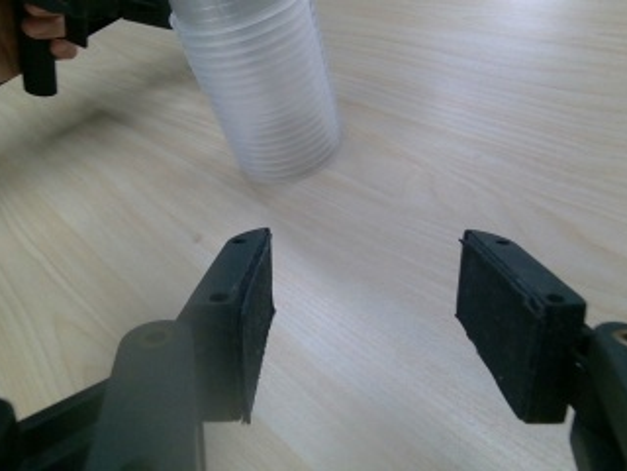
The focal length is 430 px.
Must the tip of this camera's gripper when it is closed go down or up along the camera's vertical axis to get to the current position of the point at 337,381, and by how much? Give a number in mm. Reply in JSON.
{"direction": "down", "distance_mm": 51}

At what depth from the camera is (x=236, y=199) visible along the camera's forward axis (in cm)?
25.5

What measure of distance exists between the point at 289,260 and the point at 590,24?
266 millimetres

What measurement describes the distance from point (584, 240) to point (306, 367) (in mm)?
132

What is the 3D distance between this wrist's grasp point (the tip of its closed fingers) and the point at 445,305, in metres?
0.081

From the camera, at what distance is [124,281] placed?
233 millimetres

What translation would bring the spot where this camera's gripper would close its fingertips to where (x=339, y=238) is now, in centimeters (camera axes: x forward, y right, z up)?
(10.3, 0.1, 0.5)

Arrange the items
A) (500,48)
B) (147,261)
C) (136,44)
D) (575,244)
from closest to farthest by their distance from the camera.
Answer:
(575,244) → (147,261) → (500,48) → (136,44)

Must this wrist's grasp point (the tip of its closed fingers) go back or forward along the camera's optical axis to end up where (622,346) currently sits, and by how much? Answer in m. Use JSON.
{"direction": "back", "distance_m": 0.050}

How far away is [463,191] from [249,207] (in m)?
0.118

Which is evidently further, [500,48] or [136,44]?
[136,44]

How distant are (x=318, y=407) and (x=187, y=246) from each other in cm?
12.0

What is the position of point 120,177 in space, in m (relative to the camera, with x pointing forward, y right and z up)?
(0.301, -0.134, 0.040)

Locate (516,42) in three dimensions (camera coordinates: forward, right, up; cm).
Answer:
(29.1, 14.2, 13.5)

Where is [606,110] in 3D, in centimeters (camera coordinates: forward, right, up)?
(22.7, 16.1, 6.8)

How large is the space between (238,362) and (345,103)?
249 millimetres

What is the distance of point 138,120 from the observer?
34.8 centimetres

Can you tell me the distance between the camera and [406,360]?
0.167 meters

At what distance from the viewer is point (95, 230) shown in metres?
0.269

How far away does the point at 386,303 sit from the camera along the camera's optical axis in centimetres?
18.5

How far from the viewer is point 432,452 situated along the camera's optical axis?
143 mm

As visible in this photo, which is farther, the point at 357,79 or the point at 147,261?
the point at 357,79

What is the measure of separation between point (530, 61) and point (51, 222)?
332 millimetres

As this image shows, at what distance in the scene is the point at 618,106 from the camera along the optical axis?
22.7cm

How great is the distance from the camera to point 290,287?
203 millimetres

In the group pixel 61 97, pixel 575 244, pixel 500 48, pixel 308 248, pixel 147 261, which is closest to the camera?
pixel 575 244
